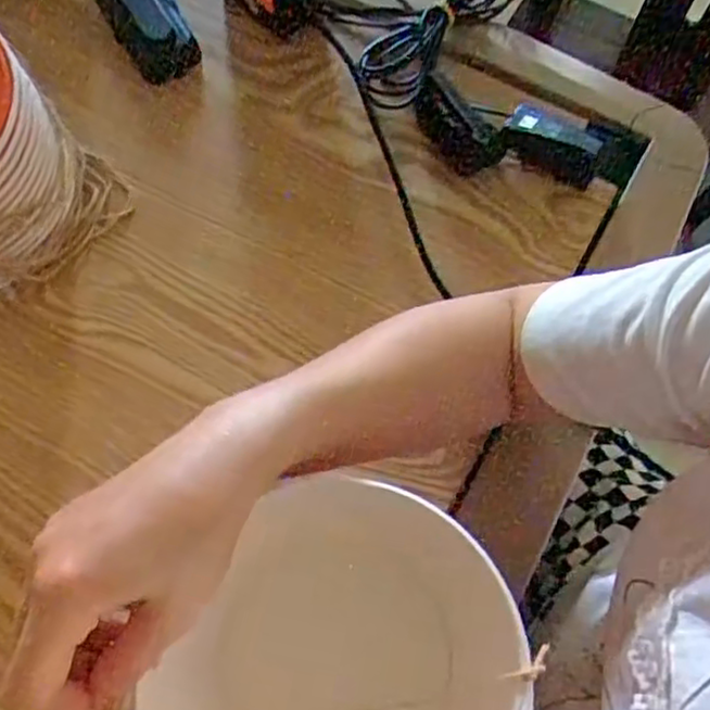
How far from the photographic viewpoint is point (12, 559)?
464 mm

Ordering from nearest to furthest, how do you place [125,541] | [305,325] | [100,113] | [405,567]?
[125,541] → [405,567] → [305,325] → [100,113]

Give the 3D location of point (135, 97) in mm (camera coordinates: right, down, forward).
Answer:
(-174, -204, 589)

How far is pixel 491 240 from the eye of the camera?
554 mm

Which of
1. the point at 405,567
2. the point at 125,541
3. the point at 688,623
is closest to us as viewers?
the point at 125,541

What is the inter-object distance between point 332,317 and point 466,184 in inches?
5.61

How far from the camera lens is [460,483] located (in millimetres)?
474

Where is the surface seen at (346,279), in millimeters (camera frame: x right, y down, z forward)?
(-6, -53, 529)

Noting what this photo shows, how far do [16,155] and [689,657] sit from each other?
0.453 metres

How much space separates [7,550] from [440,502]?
0.270 m

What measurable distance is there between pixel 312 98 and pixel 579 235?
226mm

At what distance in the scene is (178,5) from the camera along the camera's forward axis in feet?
1.972

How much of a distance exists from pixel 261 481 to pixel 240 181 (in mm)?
300

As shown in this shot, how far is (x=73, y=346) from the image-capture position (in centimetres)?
51.0

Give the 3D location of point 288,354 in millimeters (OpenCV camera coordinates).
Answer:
(-45, 0, 508)

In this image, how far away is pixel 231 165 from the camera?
0.559 m

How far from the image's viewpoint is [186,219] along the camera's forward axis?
54.8 centimetres

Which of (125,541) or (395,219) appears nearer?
(125,541)

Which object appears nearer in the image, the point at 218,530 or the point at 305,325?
the point at 218,530

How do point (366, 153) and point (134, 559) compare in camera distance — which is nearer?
point (134, 559)

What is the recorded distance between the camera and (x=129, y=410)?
49.7cm

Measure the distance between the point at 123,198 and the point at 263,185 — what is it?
0.103 meters

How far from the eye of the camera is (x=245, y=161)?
0.561 m
